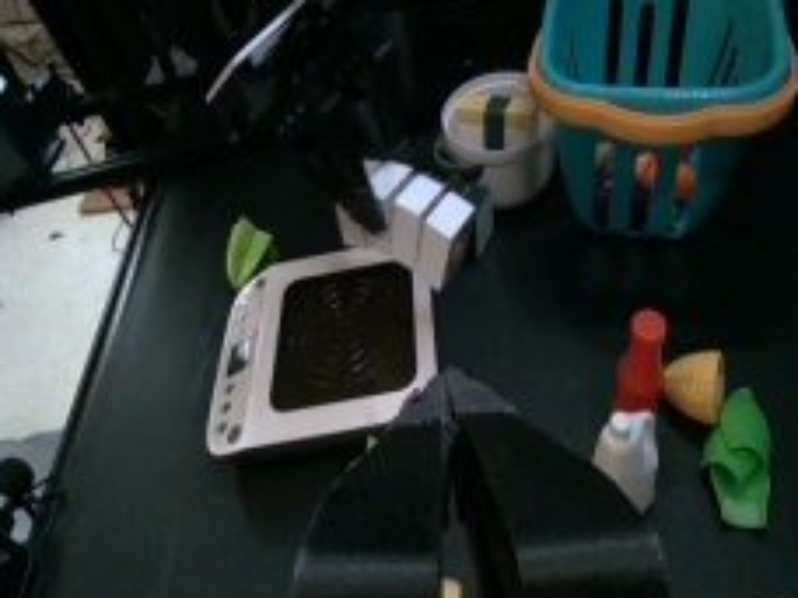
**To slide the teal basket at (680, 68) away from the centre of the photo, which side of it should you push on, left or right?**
Left

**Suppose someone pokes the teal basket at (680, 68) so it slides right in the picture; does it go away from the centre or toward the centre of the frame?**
Away from the centre

